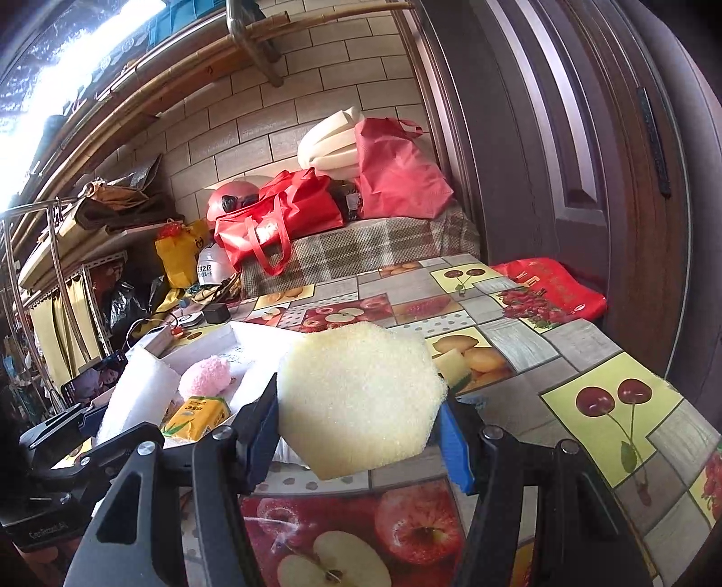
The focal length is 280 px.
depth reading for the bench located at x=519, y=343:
28 centimeters.
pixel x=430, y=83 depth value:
69 centimeters.
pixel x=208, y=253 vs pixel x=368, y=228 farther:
Pixel x=208, y=253.
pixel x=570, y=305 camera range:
49 centimeters.
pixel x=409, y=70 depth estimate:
86 centimeters.
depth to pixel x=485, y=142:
64 centimeters.
